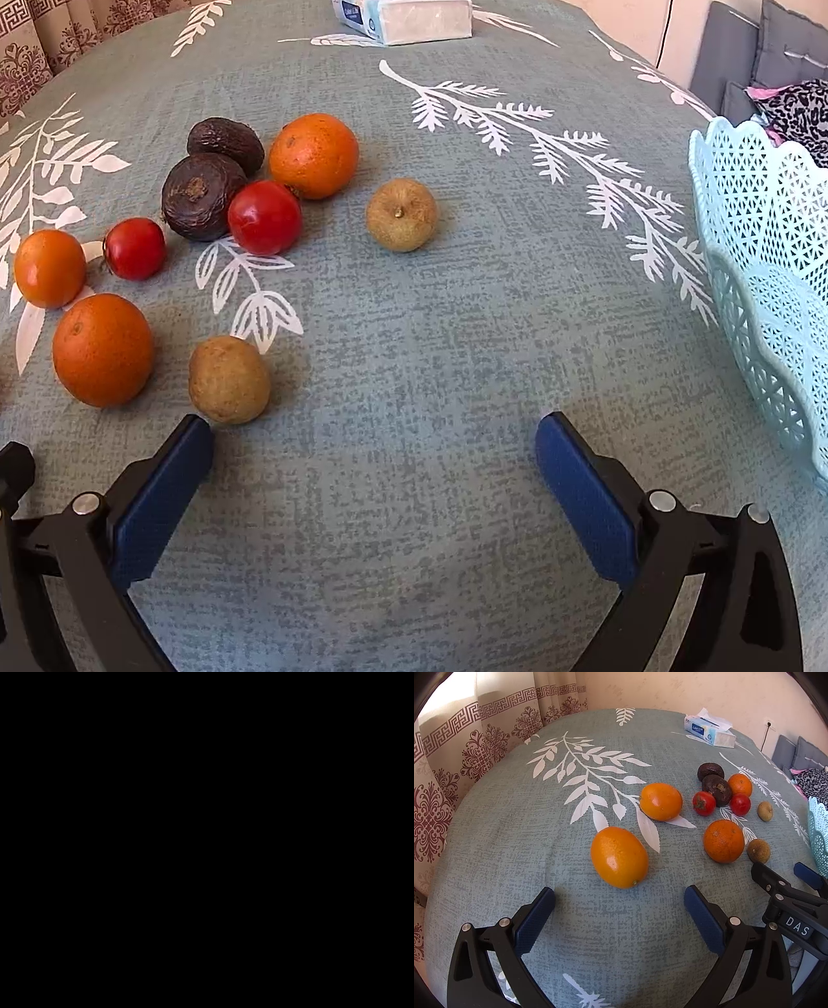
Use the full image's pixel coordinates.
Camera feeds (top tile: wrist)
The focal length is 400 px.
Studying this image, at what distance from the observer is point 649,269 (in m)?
0.15

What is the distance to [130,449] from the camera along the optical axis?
0.10 m

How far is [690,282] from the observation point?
15.2cm

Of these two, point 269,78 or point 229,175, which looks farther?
point 269,78

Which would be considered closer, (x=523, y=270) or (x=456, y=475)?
(x=456, y=475)

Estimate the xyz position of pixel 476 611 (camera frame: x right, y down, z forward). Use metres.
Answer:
(0.018, 0.072, 0.085)

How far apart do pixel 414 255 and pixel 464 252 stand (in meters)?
0.02

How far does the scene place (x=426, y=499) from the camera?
10.3 cm

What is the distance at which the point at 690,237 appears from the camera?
0.553 ft

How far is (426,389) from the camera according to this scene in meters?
0.12

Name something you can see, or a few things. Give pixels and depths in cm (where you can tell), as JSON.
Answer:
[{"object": "brown fruit", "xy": [228, 379], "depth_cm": 10.0}, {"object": "light-blue lattice basket", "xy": [795, 299]}, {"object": "tissue box", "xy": [404, 11], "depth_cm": 24.8}]

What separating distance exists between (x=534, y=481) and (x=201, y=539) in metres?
0.10

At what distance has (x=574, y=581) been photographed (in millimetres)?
89

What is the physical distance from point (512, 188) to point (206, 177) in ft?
0.45

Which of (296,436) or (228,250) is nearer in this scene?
(296,436)

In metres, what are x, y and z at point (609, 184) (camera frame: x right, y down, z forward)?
(0.106, -0.078, 0.184)

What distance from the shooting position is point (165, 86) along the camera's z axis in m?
0.24

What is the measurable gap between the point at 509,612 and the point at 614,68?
0.41 m
